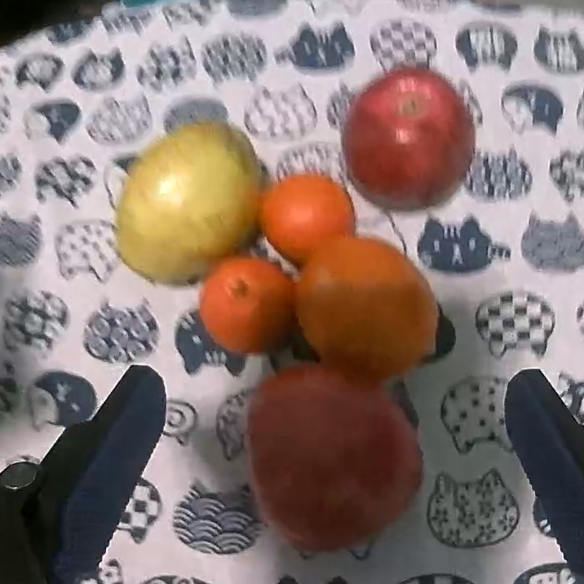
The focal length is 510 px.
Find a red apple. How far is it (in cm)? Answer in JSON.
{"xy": [408, 130], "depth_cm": 22.0}
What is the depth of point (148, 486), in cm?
20.3
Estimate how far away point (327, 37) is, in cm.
29.9
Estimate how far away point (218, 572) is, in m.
0.180
